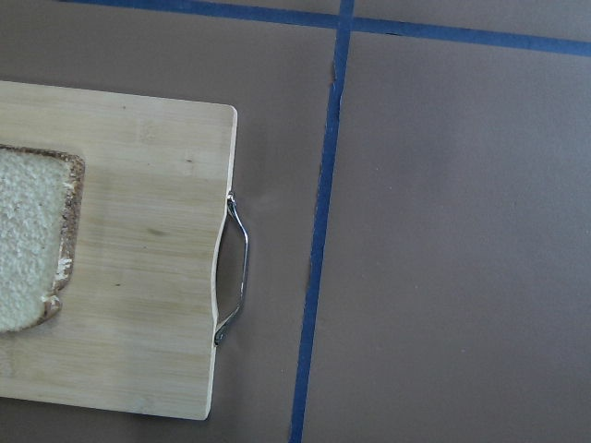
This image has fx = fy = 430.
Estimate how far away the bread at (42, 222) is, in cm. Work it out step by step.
True size ≈ 12.9 cm
Edge pixels: (42, 149), (42, 321)
Size in the image = 321 − 149 = 172 px
Depth = focal length × true size ÷ size in the image = 430 × 12.9 ÷ 172 = 32.2 cm
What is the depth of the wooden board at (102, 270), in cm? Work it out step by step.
True size ≈ 24.4 cm
Edge pixels: (90, 407), (119, 94)
Size in the image = √((119 − 90)² + (407 − 94)²) = 314 px
Depth = focal length × true size ÷ size in the image = 430 × 24.4 ÷ 314 = 33.4 cm
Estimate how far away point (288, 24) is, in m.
0.323
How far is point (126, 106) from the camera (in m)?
0.317
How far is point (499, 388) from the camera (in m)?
0.338
